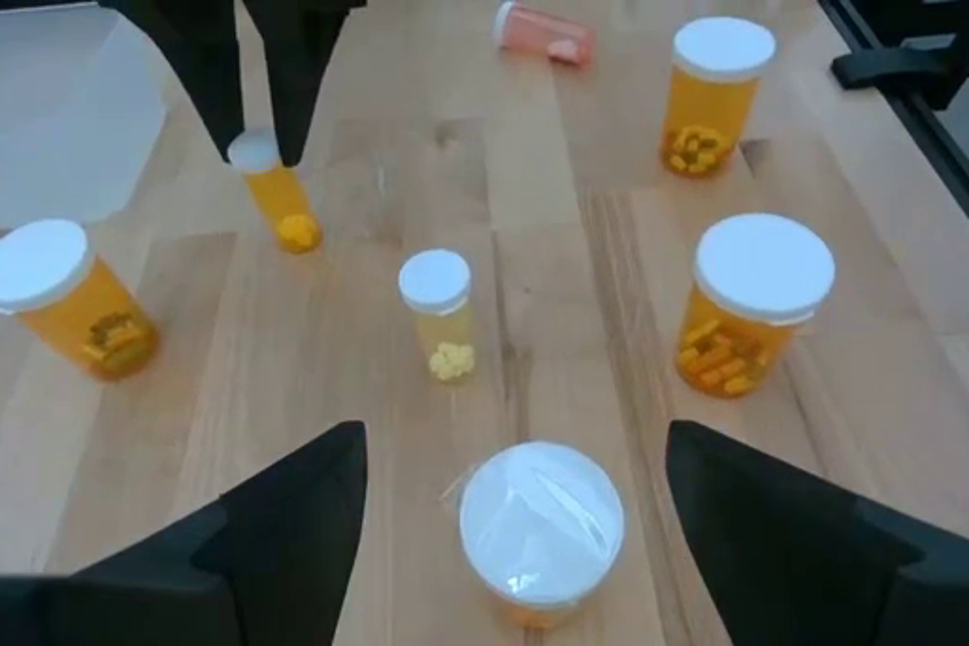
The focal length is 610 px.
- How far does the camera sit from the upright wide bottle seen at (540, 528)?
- 0.164 m or so.
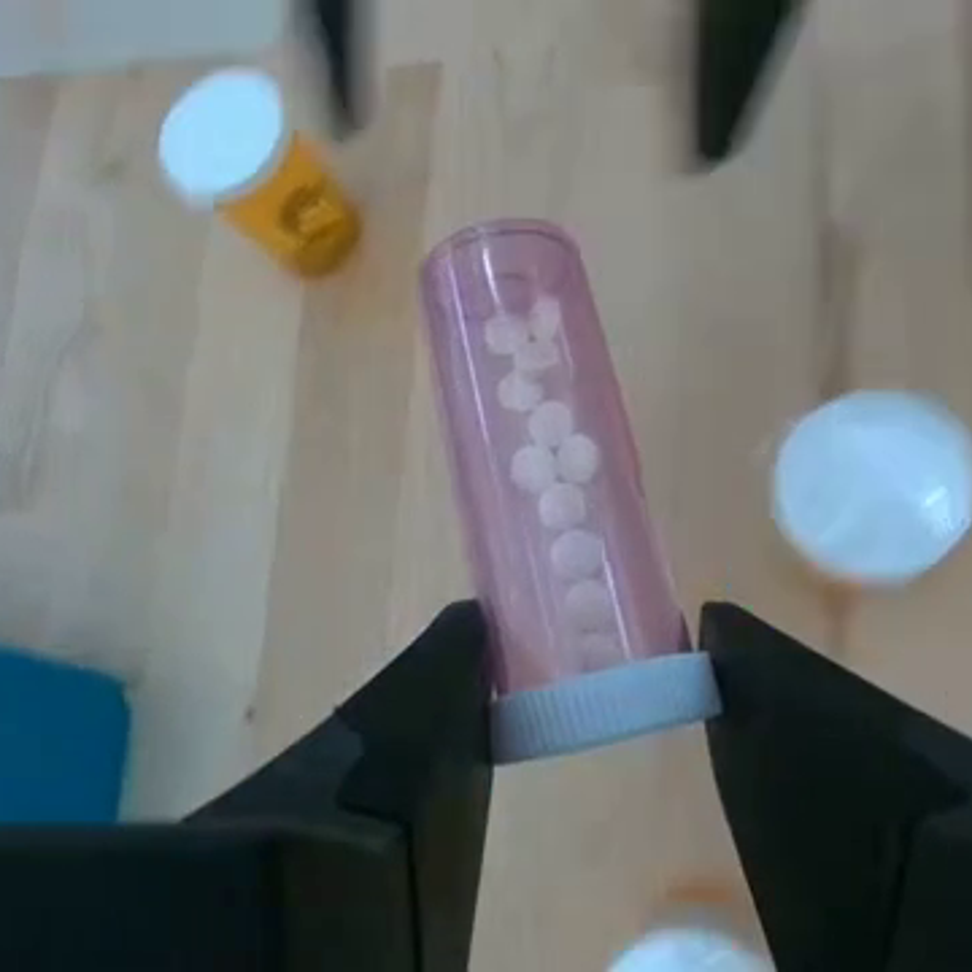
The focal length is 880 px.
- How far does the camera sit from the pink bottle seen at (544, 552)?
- 0.098 m or so.
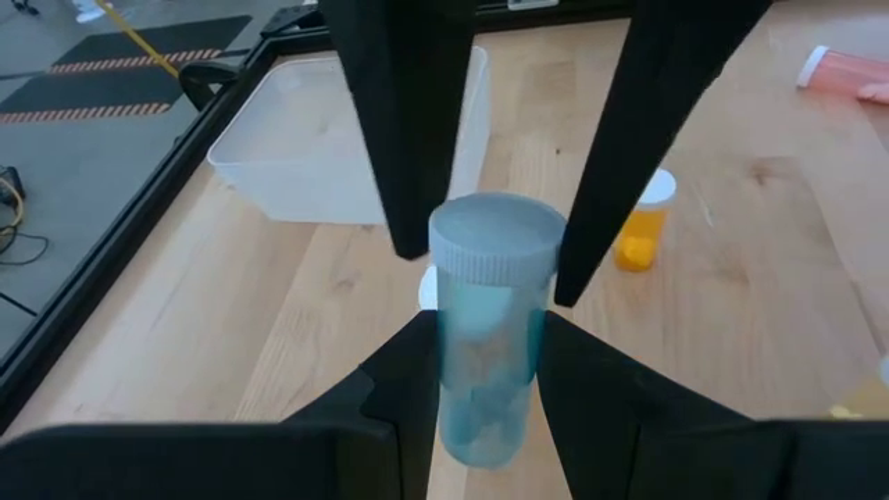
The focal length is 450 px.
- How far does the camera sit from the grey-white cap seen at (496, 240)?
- 0.080 m or so.
